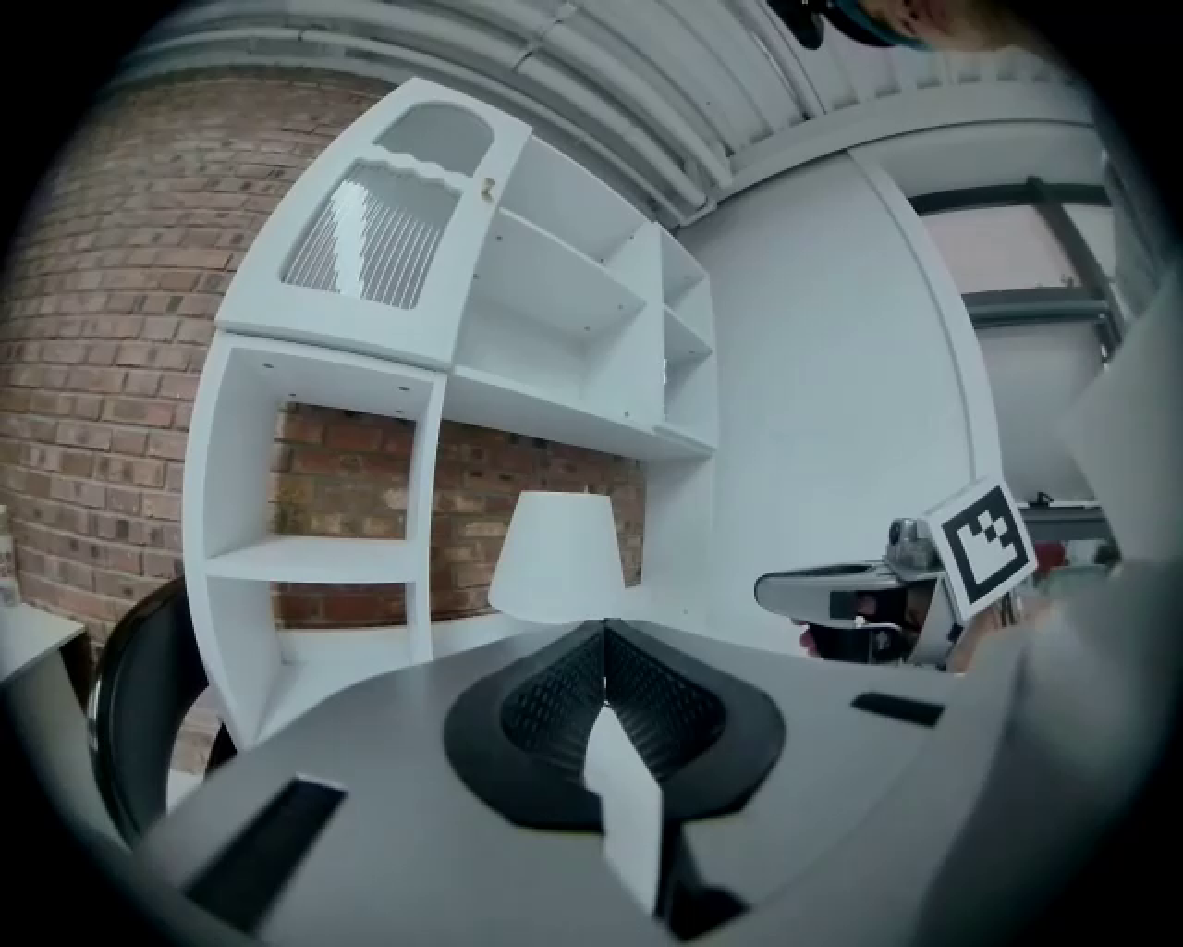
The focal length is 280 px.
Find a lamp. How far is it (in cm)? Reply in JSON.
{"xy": [557, 574], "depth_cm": 34.5}
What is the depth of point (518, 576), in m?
0.350
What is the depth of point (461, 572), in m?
0.596
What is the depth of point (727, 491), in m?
1.036
